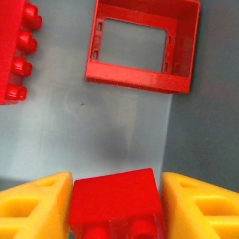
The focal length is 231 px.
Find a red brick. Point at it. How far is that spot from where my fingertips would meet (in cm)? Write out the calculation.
Where the fingertips would meet: pixel (116, 185), depth ≈ 9.3 cm
Red brick: pixel (113, 204), depth ≈ 7.3 cm
Ahead = object depth - fingertip depth = 7.3 - 9.3 = -2.0 cm
Right of the fingertips ≈ -0.1 cm
Down from the fingertips ≈ -0.1 cm
Straight-line distance = √(ahead² + right² + down²) = √((-2.0)² + (-0.1)² + (-0.1)²) = 2.0 cm
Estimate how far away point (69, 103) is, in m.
0.160
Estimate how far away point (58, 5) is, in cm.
15.8
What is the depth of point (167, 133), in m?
0.170
